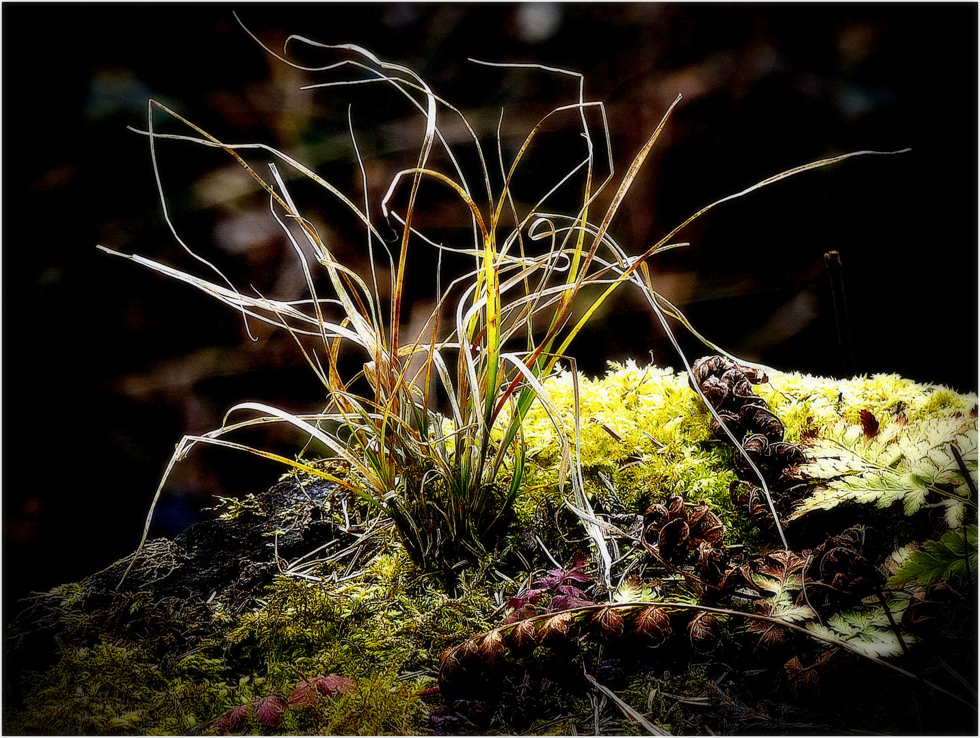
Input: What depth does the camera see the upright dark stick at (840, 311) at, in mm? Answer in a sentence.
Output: The depth of the upright dark stick at (840, 311) is 336 mm.
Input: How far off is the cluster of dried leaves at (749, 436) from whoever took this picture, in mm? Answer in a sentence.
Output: In this image, the depth of the cluster of dried leaves at (749, 436) is roughly 314 mm.
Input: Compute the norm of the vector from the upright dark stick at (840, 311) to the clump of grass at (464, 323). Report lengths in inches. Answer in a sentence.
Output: The actual distance between the upright dark stick at (840, 311) and the clump of grass at (464, 323) is close to 7.5 in.
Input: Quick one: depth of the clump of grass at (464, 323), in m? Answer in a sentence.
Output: Looking through the camera, the clump of grass at (464, 323) is about 0.281 m away.
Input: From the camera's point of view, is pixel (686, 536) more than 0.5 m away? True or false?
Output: false
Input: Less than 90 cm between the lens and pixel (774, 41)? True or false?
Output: true
